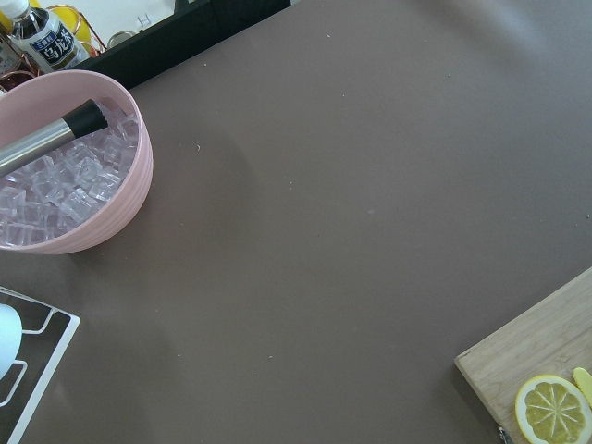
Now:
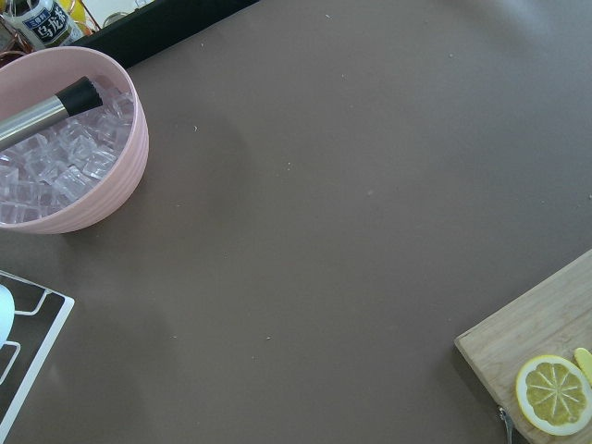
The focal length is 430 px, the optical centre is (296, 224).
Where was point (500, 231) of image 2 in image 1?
[500, 250]
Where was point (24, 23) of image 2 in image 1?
[31, 45]
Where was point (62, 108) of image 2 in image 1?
[68, 131]
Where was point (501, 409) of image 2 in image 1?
[501, 428]
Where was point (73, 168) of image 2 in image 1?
[79, 190]
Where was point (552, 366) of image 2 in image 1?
[551, 386]
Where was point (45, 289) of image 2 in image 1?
[51, 307]
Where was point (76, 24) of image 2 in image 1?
[81, 44]
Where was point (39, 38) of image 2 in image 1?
[45, 59]
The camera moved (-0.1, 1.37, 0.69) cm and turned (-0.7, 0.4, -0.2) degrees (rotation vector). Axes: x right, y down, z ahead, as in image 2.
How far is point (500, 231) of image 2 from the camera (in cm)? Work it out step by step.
Same point in image 1: (500, 250)
Lens distortion: small
With the camera's turn undone = (500, 250) rotated by (0.7, -0.4, 0.2) degrees = (496, 245)
Disparity in y = 245 − 231 = 14 px
Pixels from centre = 245 − 224 = 21 px
Depth = (focal length × move down − pixels from centre × move ahead) ÷ disparity = (430 × 1.37 − 21 × 0.69) ÷ 14 = (589.1 − 14.49) ÷ 14 = 574.61 ÷ 14 = 41.0 cm
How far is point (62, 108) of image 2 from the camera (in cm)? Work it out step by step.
Same point in image 1: (68, 131)
Lens distortion: small
With the camera's turn undone = (68, 131) rotated by (0.7, -0.4, 0.2) degrees = (64, 124)
Disparity in y = 124 − 108 = 16 px
Pixels from centre = 124 − 224 = -100 px
Depth = (focal length × move down − pixels from centre × move ahead) ÷ disparity = (430 × 1.37 − (-100) × 0.69) ÷ 16 = (589.1 − (-69)) ÷ 16 = 658.1 ÷ 16 = 41.1 cm
